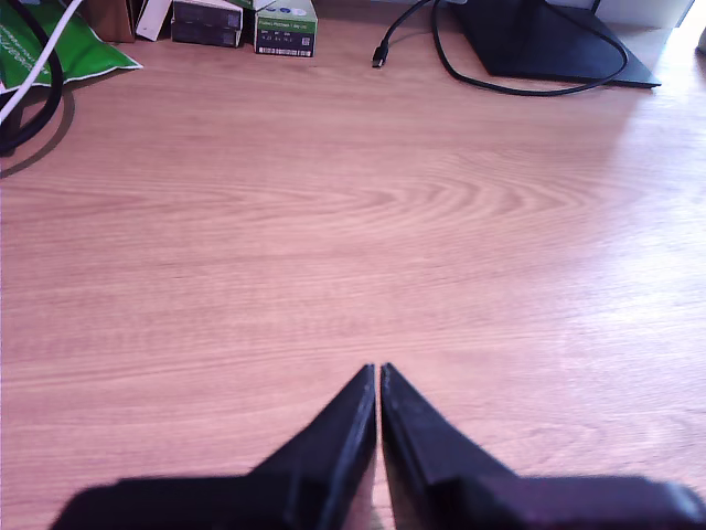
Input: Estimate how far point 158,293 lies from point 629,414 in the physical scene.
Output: 229 mm
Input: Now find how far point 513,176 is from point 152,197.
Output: 239 mm
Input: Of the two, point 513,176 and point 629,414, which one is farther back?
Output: point 513,176
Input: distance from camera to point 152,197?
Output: 283 mm
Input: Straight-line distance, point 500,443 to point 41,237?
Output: 240 mm
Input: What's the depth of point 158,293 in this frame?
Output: 239 mm
